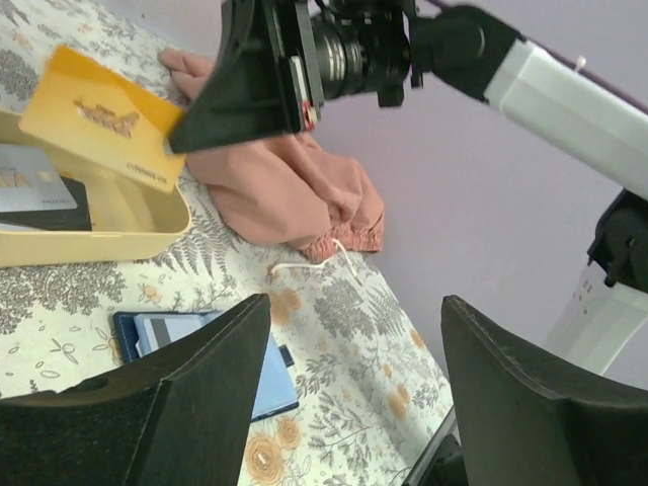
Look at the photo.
### quick one: gripper goes right, does it move away from the dish at (x=54, y=243)?
yep

### Is the yellow card at (x=103, y=116) located at a straight-line distance greater than 3.9 in from the gripper's fingertips?
yep

### Using the yellow card at (x=103, y=116) as the anchor, which vertical direction in the image is the dish at (x=54, y=243)? Answer up or down.
down

